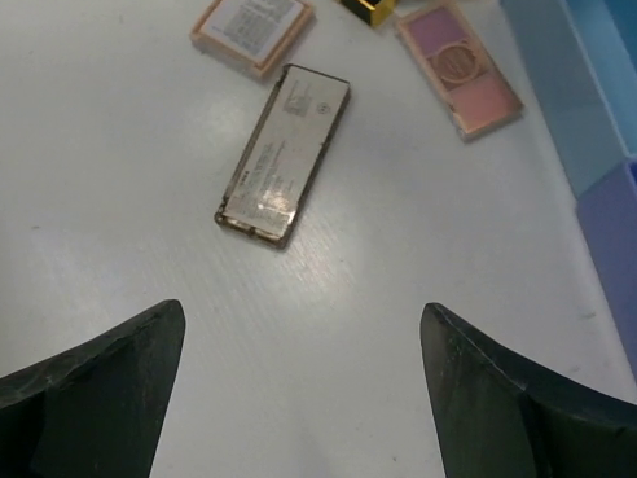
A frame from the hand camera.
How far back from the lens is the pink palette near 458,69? I'd say 36.2 cm.
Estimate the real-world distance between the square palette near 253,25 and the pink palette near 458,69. My estimate is 15.5 cm.
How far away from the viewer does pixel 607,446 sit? 5.2 cm from the camera.
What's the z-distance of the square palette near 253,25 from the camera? Approximately 38.2 cm.
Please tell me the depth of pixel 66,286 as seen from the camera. Around 35.7 cm.
